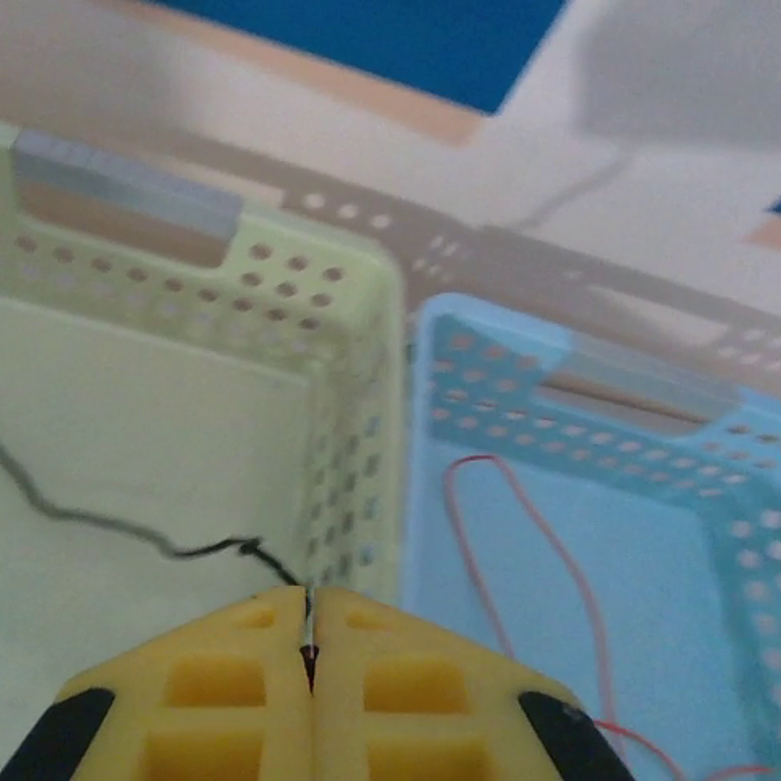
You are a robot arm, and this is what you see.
**To drag the grey handle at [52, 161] toward the middle of the image, which side of it do you hold, left or right?**
right

**Suppose two copies of the grey handle slid sideways at the same speed in opposite directions. Which way, right or left, is the one that exits the photo last going?**
right

